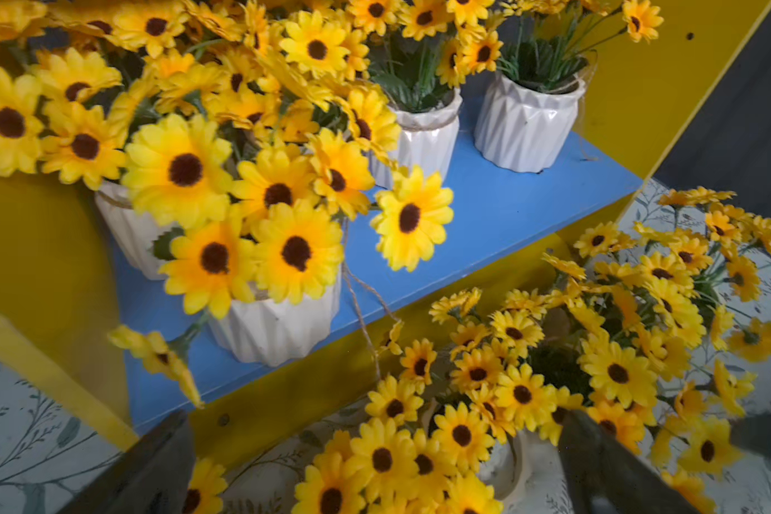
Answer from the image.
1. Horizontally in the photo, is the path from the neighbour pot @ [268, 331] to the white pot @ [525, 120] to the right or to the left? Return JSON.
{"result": "right"}
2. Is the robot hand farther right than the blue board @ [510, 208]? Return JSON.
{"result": false}
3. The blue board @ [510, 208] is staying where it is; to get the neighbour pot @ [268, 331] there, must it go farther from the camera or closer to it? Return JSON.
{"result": "farther"}
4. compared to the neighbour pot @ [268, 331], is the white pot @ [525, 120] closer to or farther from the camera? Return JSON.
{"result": "farther"}
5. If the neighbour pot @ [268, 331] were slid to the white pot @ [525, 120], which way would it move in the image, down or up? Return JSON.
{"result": "up"}
